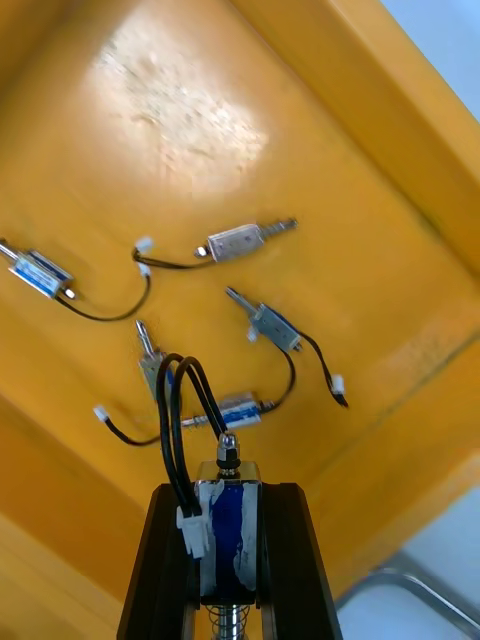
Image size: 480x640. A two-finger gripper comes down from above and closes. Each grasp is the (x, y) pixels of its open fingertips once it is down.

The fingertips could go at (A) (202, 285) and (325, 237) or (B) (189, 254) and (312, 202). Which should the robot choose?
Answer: B

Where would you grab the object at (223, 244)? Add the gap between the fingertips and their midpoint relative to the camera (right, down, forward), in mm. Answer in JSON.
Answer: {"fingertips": [[243, 205], [262, 266]], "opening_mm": 37, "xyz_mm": [13, -44, 232]}

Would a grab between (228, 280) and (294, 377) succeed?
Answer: No

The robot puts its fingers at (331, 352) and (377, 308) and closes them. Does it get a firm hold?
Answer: No

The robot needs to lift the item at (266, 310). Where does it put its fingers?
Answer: [[252, 345], [293, 301]]

